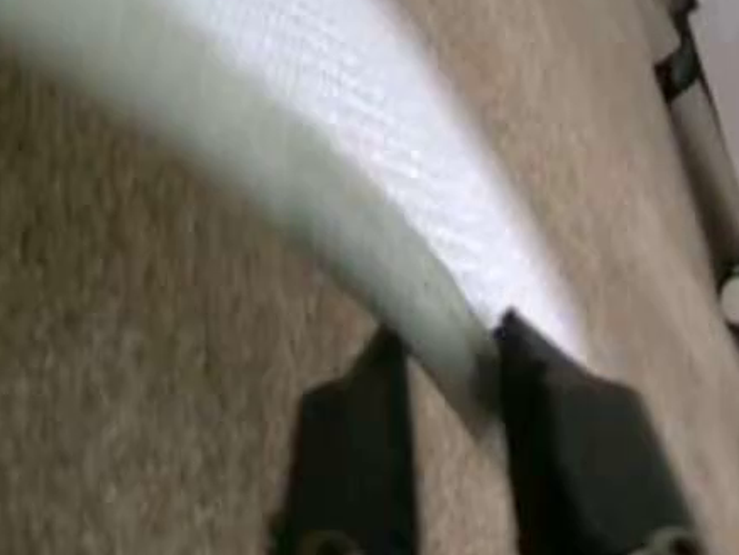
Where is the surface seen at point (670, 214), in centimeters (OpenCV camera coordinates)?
(28.9, -4.5, 78.7)

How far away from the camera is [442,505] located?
235 millimetres

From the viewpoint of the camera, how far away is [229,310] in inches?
7.24

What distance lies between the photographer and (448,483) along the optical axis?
0.243 metres

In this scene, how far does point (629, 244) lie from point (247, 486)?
45.8 cm

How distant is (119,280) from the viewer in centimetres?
15.9

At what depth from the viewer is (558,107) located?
51.6 cm

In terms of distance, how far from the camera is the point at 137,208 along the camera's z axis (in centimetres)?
17.0

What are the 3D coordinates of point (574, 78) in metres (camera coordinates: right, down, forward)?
(0.143, -0.103, 0.582)

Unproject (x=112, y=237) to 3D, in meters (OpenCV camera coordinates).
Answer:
(-0.050, -0.006, 0.161)

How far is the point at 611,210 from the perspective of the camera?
1.810 ft

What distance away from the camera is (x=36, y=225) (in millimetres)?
147

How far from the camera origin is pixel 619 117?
2.270 feet

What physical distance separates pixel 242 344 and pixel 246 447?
1.9 centimetres
